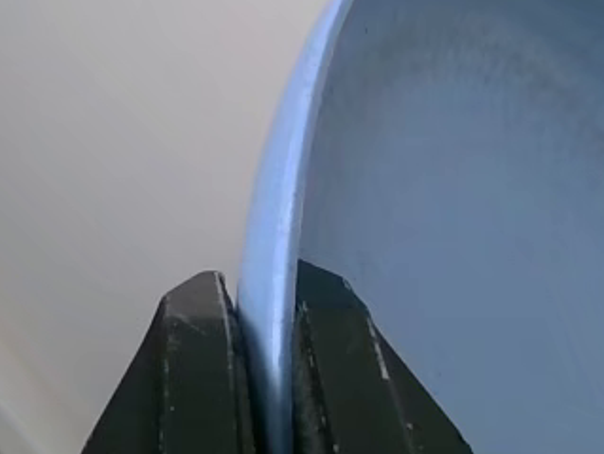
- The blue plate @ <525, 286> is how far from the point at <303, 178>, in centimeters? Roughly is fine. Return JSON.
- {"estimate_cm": 10}
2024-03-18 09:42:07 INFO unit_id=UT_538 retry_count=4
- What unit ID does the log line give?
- The log line gives the unit ID as UT_538.
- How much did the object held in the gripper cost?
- The photo doesn't show its price, so I can't tell.
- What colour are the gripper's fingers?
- The gripper's fingers are black.
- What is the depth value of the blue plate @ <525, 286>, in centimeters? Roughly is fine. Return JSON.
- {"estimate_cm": 17}
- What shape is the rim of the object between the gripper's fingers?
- Curved, like an arc
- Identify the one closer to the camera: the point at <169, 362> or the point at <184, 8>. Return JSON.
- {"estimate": "point at <169, 362>"}
